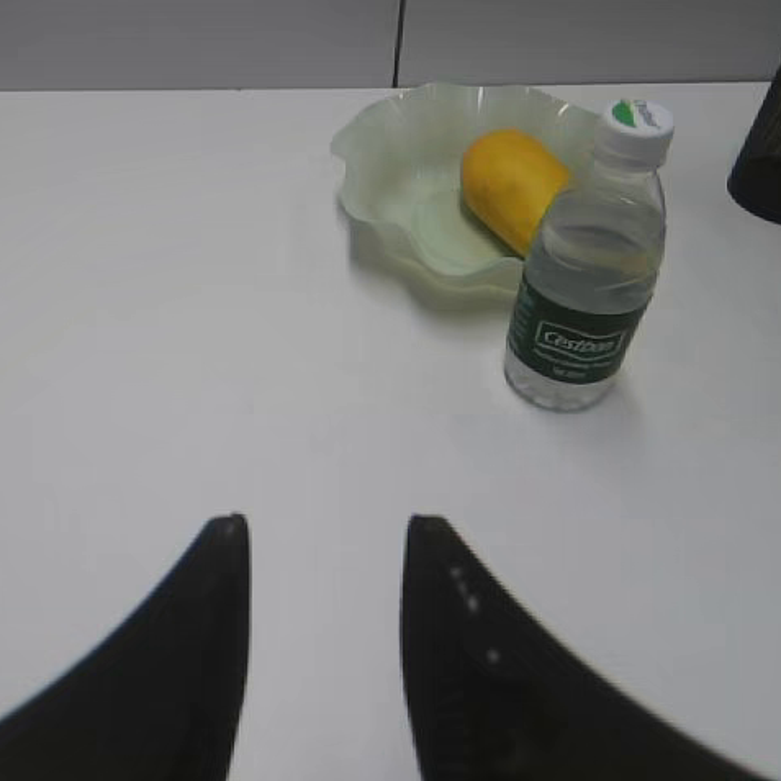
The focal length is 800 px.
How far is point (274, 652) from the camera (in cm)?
35.8
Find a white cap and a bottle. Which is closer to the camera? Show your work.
White cap: pixel (636, 126), depth ~ 34.3 cm
Bottle: pixel (595, 252), depth ~ 37.9 cm
Compare the depths: 34.3 < 37.9
Answer: white cap
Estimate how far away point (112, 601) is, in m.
0.374
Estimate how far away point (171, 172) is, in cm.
60.6
